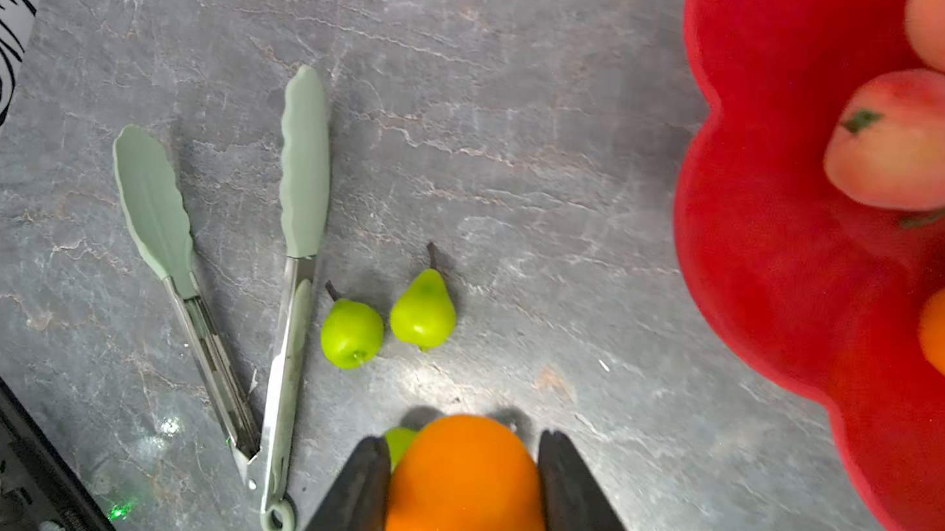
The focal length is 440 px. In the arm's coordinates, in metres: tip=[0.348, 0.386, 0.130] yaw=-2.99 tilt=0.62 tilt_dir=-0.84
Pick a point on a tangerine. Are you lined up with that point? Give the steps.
Tangerine: at (465, 502)
Where the gripper would land if it went straight down: (466, 457)
Error right in the image ≈ 0.006 m
Error up in the image ≈ 0.001 m
Image right, in the arm's axes = (cos(yaw), sin(yaw)) = (cos(-2.99), sin(-2.99)) = (-0.989, -0.151)
Image up, in the arm's axes = (-sin(yaw), cos(yaw)) = (0.151, -0.989)
Move = error right × image right + error up × image up = 0.006 × (-0.989, -0.151) + 0.001 × (0.151, -0.989) = (-0.006, -0.002) m
New position = tip + move = (0.348, 0.386) + (-0.006, -0.002) = (0.342, 0.384) m
Length of the move = √((-0.006)² + (-0.002)²) = 0.006 m
Lined up (within 0.02 m)? 0.006 < 0.02, so yes
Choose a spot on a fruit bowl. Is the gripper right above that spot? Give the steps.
Fruit bowl: at (795, 236)
Where the gripper would land if it went straight down: (466, 457)
Error right in the image ≈ 0.089 m
Error up in the image ≈ 0.045 m
Image right, in the arm's axes = (cos(yaw), sin(yaw)) = (cos(-2.99), sin(-2.99)) = (-0.989, -0.151)
Image up, in the arm's axes = (-sin(yaw), cos(yaw)) = (0.151, -0.989)
Move = error right × image right + error up × image up = 0.089 × (-0.989, -0.151) + 0.045 × (0.151, -0.989) = (-0.081, -0.058) m
New position = tip + move = (0.348, 0.386) + (-0.081, -0.058) = (0.267, 0.328) m
Length of the move = √((-0.081)² + (-0.058)²) = 0.100 m
Lined up (within 0.02 m)? 0.100 ≥ 0.02, so no
